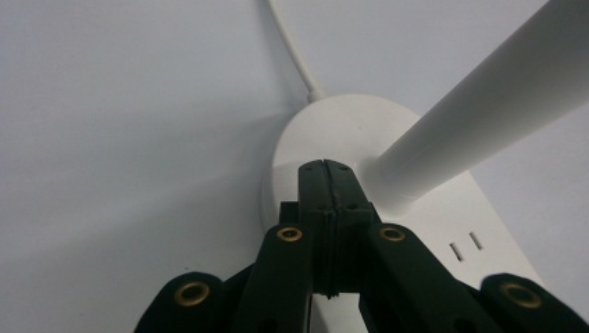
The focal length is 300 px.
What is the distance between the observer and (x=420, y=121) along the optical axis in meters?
0.096

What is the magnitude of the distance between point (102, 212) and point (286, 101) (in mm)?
108

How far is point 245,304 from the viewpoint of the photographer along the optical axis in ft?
0.169

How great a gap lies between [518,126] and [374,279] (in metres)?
0.051

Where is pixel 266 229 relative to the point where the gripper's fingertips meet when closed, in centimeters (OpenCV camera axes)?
(-2.2, 2.0, 2.0)

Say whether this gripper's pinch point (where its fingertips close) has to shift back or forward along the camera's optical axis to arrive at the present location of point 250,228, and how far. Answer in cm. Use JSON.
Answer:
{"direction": "forward", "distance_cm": 2.7}

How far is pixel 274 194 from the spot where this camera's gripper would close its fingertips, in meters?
0.018

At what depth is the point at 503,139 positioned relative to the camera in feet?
0.252

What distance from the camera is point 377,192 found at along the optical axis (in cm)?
11.0

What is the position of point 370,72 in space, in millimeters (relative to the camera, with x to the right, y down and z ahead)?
(51, -64, 204)

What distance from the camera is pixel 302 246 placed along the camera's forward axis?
0.219 feet

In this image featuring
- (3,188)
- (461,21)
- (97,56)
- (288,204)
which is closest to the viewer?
(288,204)

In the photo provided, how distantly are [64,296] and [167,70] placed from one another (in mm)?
116

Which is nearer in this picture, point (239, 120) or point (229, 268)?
point (229, 268)

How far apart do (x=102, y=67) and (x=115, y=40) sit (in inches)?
0.77

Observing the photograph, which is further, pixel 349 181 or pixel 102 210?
pixel 102 210

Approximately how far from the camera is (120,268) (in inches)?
4.77

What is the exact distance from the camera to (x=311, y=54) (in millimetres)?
198

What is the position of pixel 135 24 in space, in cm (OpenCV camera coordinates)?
(-9.2, -8.3, 17.3)

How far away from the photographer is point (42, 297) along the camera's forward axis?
112mm

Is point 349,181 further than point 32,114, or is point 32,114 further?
point 32,114

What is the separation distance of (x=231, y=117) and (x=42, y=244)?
0.098 m

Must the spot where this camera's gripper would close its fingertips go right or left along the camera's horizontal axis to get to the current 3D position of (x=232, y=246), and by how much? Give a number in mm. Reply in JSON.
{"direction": "left", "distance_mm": 37}

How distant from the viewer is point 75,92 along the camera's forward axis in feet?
0.485

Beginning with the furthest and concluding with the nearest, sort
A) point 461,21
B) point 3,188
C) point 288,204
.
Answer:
point 461,21
point 3,188
point 288,204

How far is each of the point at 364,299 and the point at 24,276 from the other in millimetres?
126

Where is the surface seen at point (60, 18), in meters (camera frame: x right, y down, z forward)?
(-0.128, -0.081, 0.163)
